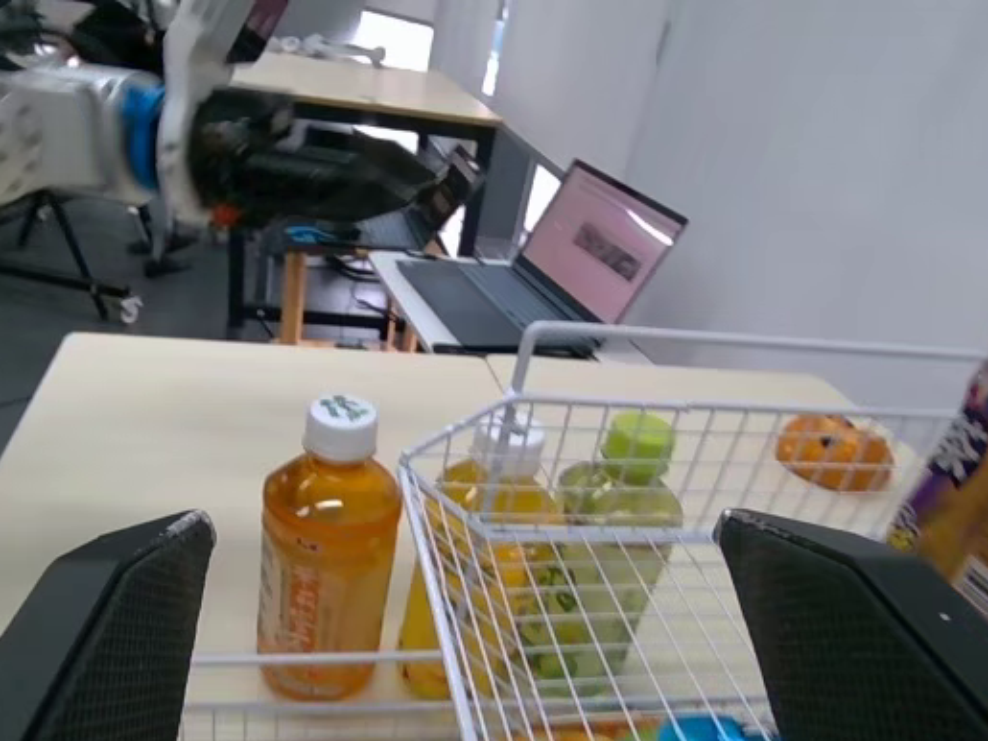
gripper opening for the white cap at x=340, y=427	3.1 centimetres.
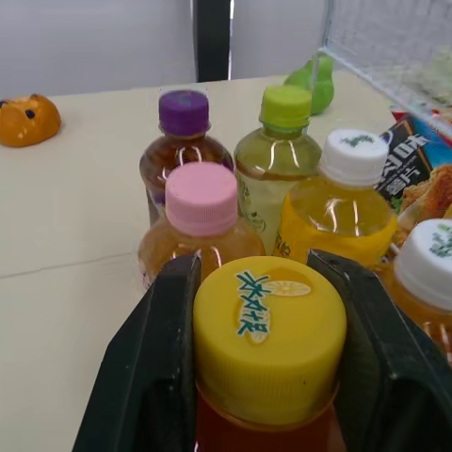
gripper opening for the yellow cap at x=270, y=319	2.8 centimetres.
